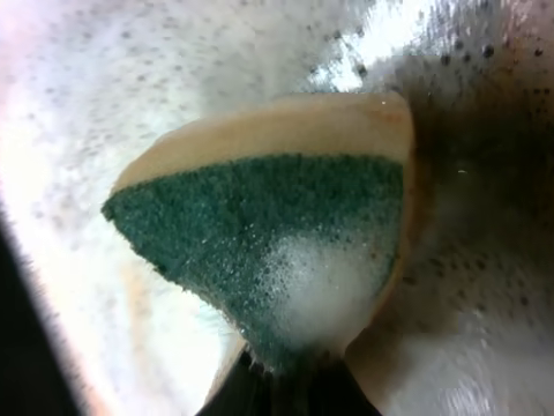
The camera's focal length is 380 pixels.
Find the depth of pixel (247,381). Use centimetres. 6.5 centimetres
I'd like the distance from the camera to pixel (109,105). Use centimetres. 11.1 centimetres
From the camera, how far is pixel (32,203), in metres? 0.132 metres
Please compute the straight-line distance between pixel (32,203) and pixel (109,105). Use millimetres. 51 millimetres
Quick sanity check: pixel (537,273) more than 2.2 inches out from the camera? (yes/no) yes
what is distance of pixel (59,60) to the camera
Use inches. 4.5 inches
